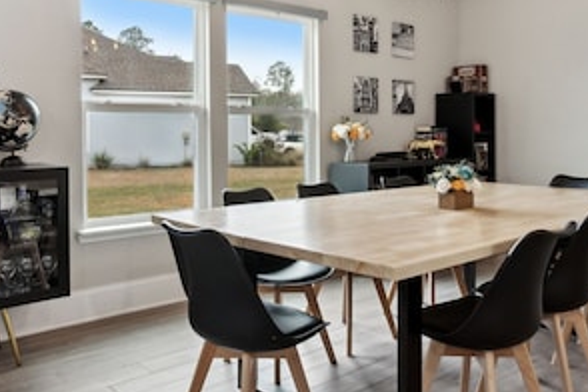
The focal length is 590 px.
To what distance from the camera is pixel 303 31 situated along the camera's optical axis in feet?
15.5

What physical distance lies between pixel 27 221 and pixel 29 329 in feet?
2.20

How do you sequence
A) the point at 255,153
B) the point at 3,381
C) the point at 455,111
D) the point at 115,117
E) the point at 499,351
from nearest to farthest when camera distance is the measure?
the point at 499,351 < the point at 3,381 < the point at 115,117 < the point at 255,153 < the point at 455,111

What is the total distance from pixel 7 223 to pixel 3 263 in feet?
0.68

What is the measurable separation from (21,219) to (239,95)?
1.79 metres

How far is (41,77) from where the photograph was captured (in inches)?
133

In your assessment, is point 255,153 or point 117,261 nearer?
point 117,261

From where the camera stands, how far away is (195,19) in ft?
13.3

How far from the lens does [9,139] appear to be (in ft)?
10.2

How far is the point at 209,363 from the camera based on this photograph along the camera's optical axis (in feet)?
7.06

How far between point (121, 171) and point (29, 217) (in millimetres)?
761

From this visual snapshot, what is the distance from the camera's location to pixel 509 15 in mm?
5581

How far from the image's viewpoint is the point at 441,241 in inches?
79.1

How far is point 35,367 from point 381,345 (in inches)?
68.4

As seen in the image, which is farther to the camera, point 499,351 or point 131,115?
point 131,115

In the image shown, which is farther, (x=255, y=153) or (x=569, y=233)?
(x=255, y=153)

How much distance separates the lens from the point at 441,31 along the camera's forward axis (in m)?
5.81

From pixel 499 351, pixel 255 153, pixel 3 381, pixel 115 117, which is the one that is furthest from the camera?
pixel 255 153

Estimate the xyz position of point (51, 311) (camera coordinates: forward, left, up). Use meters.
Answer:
(3.53, 1.40, -0.65)

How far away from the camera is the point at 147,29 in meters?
3.84

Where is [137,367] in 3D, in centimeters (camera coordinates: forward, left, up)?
(299, 76, -82)

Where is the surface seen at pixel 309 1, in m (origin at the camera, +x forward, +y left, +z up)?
(4.63, -0.12, 1.57)

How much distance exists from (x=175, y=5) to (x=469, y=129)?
300 centimetres
